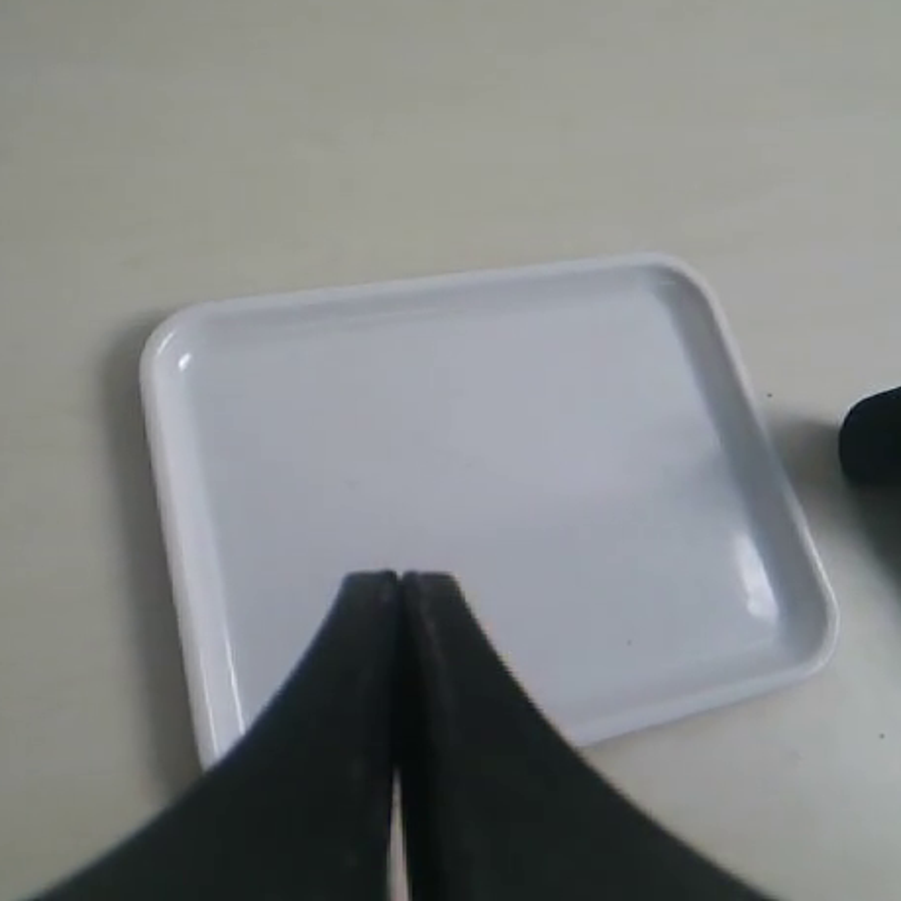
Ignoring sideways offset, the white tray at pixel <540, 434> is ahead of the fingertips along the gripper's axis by 0.272 m.
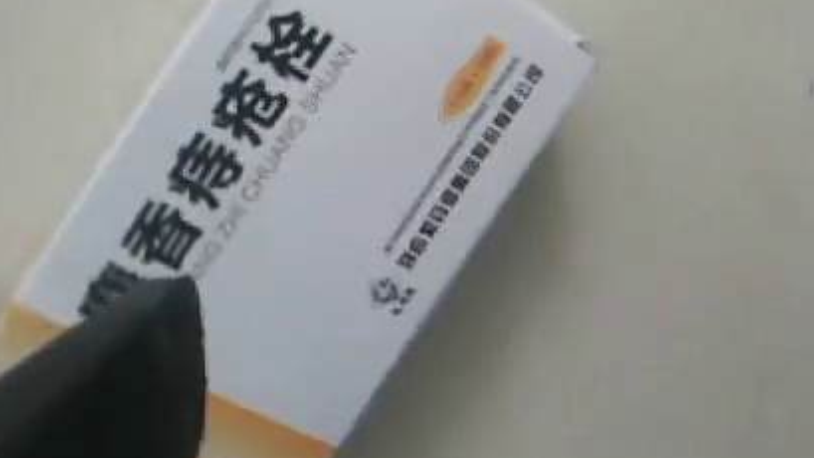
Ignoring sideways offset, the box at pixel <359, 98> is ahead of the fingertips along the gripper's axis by 0.044 m.
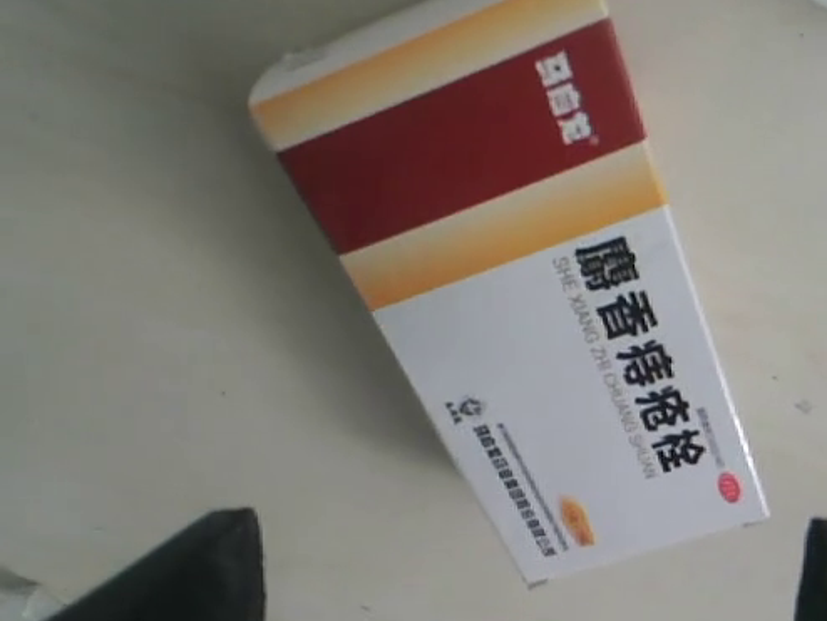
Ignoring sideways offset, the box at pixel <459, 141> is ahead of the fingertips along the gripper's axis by 0.036 m.
